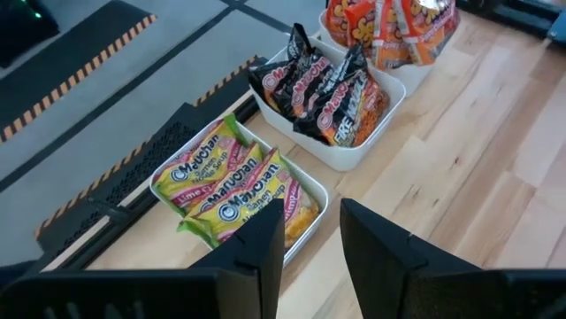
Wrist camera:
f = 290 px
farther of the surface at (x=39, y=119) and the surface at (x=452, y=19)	the surface at (x=39, y=119)
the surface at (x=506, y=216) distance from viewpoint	0.379 metres
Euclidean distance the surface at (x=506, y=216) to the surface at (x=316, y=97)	0.300 metres
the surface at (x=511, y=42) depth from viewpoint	0.526 metres
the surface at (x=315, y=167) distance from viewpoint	0.440 metres
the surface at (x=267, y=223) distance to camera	0.083 metres
